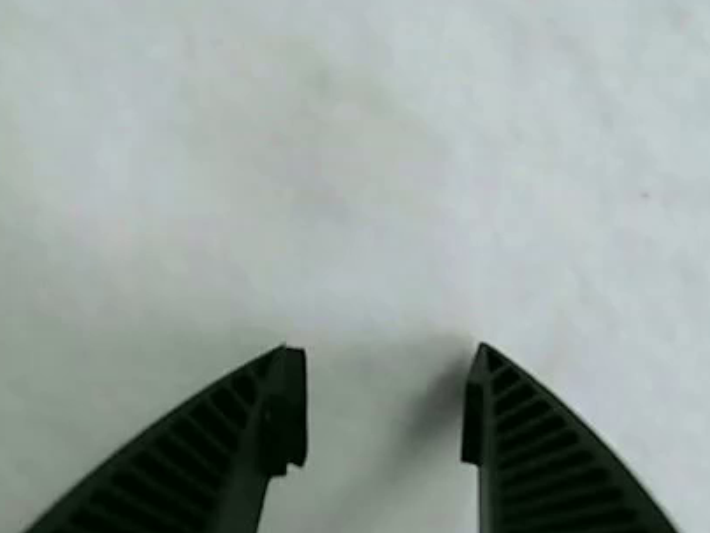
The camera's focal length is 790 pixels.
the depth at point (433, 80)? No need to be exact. Approx. 140 mm
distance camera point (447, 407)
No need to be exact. Approx. 144 mm
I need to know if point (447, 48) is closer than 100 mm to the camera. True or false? False
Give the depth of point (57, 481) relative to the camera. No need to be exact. Approx. 145 mm
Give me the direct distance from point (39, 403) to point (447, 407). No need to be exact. Approx. 74 mm
